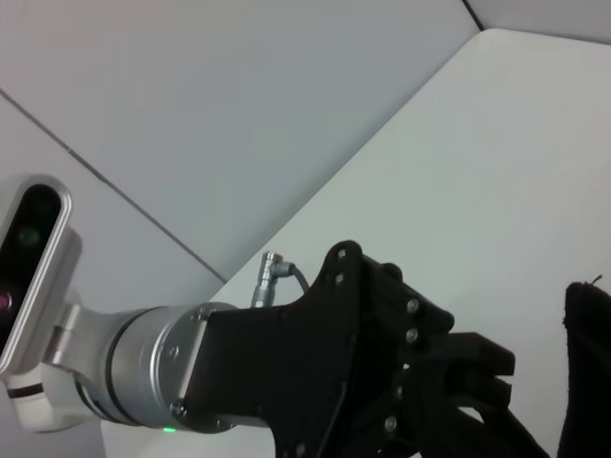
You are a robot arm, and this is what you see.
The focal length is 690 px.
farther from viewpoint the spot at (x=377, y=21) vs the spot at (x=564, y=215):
The spot at (x=377, y=21)
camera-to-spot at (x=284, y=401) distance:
24.1 centimetres
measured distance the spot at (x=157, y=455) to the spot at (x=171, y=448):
1.8 centimetres
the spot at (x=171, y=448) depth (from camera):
63.2 centimetres
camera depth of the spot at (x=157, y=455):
64.0 centimetres
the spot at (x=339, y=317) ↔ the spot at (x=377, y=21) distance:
57.1 centimetres
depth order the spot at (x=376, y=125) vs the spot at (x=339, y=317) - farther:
The spot at (x=376, y=125)
